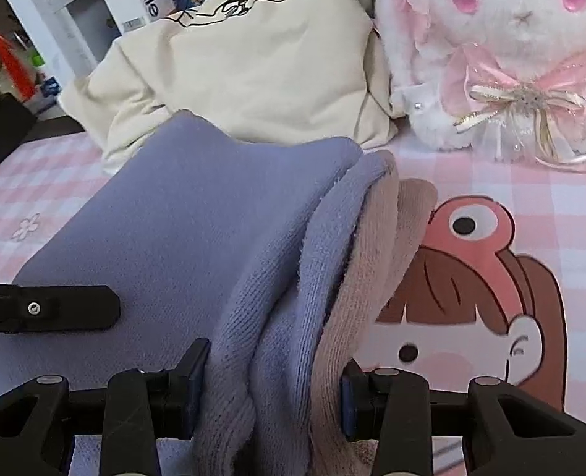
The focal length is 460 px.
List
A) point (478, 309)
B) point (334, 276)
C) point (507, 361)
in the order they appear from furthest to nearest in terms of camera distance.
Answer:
1. point (478, 309)
2. point (507, 361)
3. point (334, 276)

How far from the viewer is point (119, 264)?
0.172 m

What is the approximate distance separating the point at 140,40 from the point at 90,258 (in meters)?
0.285

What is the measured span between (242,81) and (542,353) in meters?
0.299

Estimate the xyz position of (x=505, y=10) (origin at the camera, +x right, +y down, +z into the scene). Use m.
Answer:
(0.115, -0.120, 0.206)

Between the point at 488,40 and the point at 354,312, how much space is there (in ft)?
0.623

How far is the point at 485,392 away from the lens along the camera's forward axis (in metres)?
0.083

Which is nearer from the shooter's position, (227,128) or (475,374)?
(475,374)

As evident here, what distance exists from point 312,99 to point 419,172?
0.099 m

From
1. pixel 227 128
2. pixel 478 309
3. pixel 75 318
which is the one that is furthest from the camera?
pixel 227 128

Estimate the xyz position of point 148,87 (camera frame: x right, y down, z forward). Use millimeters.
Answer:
(-133, -141, 399)

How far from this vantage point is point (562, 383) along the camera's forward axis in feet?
0.579

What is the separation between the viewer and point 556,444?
6.0cm

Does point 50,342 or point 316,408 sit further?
point 50,342

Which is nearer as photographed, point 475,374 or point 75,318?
point 75,318

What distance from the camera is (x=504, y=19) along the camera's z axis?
0.210 m

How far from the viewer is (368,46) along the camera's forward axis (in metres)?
0.315

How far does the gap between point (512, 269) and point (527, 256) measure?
0.041 feet

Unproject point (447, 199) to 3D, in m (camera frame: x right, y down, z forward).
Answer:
(0.095, -0.023, 0.273)

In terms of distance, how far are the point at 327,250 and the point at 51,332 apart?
0.112 metres

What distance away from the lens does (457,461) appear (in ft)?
0.548

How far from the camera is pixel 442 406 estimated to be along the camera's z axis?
0.088m

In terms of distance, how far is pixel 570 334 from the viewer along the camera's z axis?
191 mm
